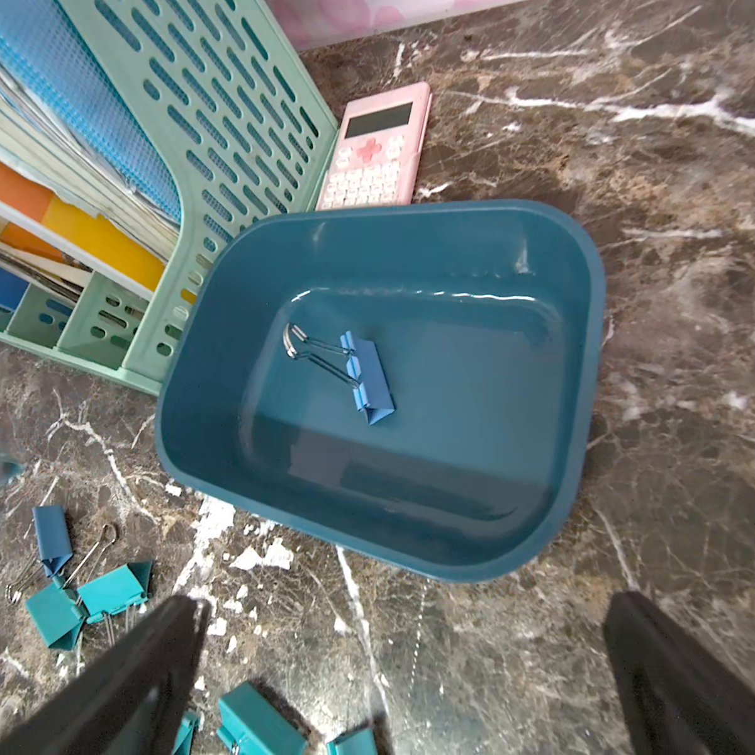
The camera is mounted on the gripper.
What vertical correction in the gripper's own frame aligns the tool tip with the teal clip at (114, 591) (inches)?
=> It's 6.8 in down in the gripper's frame.
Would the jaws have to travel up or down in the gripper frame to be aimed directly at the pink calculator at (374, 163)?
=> Move the gripper up.
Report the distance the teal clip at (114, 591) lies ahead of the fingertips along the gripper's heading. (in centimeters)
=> It's 14.2 cm.
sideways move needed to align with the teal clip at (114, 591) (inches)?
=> Roughly 8.0 in left.
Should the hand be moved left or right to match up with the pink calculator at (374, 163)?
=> For the pink calculator at (374, 163), it's left.
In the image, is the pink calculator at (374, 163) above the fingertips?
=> Yes.
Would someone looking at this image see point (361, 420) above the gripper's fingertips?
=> Yes.
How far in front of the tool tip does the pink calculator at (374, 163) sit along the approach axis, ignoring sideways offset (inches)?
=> 12.0 in ahead.
